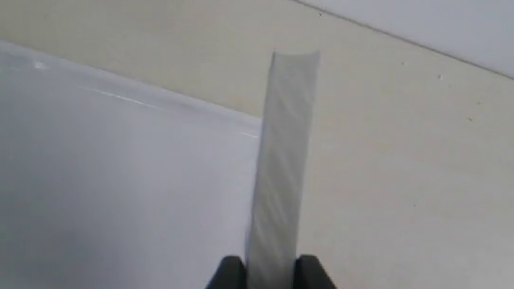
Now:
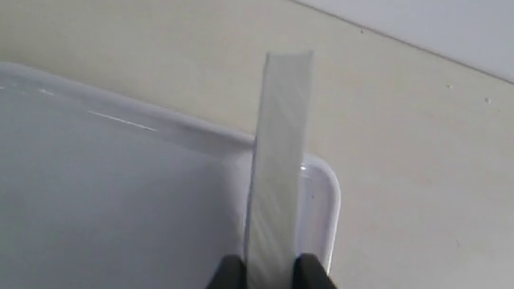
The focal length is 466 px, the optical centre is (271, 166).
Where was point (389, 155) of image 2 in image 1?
[348, 125]
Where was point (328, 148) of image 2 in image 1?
hidden
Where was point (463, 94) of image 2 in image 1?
[416, 71]
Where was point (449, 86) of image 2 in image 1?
[404, 64]
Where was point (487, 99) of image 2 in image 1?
[440, 76]
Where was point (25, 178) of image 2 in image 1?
[15, 141]
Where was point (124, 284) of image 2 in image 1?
[106, 235]
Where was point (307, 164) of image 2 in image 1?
hidden
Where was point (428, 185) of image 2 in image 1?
[385, 152]
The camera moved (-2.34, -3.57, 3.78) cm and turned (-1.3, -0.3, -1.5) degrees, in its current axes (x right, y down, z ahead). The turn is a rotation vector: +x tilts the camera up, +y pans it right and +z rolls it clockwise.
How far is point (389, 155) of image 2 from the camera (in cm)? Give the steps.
Same point in image 1: (348, 125)
Lens distortion: small
Without the rotation = (348, 125) rotated by (1.3, 0.3, 1.5) degrees = (352, 116)
Shift in y = 116 - 155 = -39 px
Pixels from centre = 116 - 166 = -50 px
Depth = (focal length * move down - pixels from centre * move ahead) / shift = (466 * (-3.57) - (-50) * 3.78) / (-39) = (-1663.62 - (-189)) / (-39) = -1474.62 / (-39) = 37.8 cm
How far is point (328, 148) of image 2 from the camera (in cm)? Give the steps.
Same point in image 1: hidden, so can't triangulate
Estimated depth ≈ 36.3 cm
